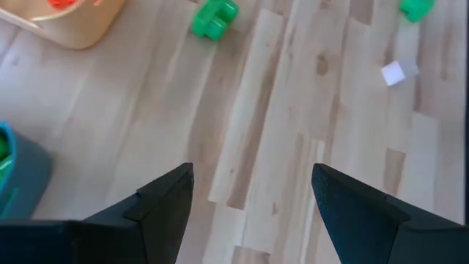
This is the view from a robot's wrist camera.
By how much should the gripper move forward to bring its tips level with the bright green block at pixel (415, 12)? Tell me briefly.
Looks like 32.7 centimetres.
Which way, and how far, should the hand shift sideways to be centered on the bright green block at pixel (415, 12)? Tell me briefly.
Close to 27.8 centimetres right.
Vertically, in the gripper's view, how far is the bright green block at pixel (415, 12) from the jaws' center line? Tell me briefly.
Estimate: 11.2 centimetres up.
